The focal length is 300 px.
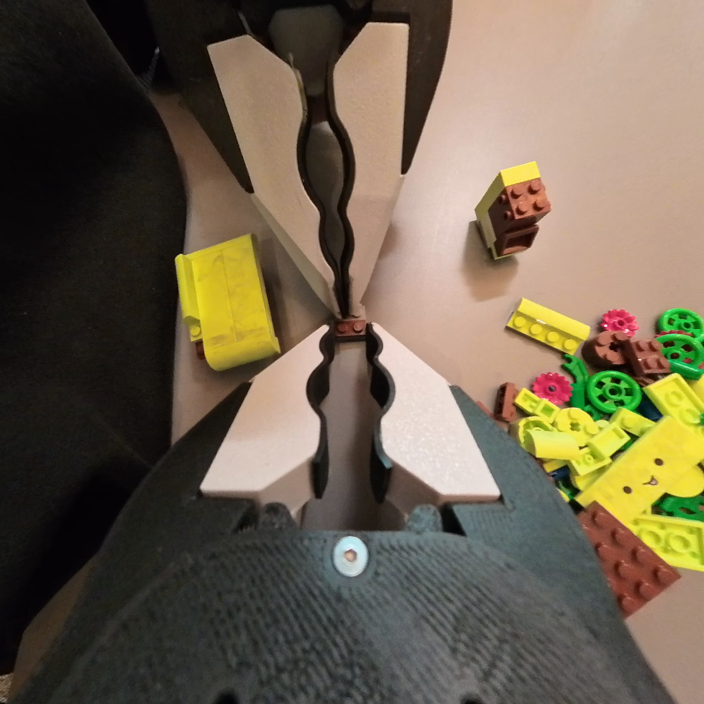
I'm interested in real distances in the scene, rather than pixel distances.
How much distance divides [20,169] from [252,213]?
0.10 m

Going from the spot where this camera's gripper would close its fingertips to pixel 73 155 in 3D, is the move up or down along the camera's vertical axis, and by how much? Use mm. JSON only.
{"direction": "up", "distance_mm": 76}

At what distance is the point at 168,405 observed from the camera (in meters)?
0.15

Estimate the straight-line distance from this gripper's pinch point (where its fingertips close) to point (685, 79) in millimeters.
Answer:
254

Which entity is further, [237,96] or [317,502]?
[317,502]

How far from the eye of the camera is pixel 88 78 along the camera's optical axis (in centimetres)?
13.9

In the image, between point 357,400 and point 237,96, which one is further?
point 357,400

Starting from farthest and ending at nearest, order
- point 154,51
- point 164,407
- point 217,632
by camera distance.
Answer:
point 154,51 → point 164,407 → point 217,632

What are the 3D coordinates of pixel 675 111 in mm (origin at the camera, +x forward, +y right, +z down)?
(174, 191, -142)

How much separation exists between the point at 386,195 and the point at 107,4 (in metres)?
0.23

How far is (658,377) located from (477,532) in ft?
0.44

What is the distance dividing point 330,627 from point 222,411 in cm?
5.8

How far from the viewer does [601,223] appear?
16.0 cm

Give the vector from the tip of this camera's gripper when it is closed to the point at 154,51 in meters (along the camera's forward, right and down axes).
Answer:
(0.060, -0.142, -0.203)

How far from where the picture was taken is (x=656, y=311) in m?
0.14

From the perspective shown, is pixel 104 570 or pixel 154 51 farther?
pixel 154 51

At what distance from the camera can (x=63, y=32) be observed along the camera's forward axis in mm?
129

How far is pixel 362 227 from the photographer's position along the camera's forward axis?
120mm

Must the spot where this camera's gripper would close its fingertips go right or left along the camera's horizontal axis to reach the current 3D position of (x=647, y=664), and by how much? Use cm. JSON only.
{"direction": "right", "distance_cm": 4.2}

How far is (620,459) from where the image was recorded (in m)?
0.12

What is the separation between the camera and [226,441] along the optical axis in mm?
75

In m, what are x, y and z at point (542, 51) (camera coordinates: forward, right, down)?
(0.196, 0.126, -0.199)

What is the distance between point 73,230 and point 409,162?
0.15 metres

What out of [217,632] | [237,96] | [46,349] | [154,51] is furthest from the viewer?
[154,51]

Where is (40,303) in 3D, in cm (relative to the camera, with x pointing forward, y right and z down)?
(12.7, -13.3, -2.1)

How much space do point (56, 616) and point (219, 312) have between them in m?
0.15

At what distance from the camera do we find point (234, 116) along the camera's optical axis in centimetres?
9.9
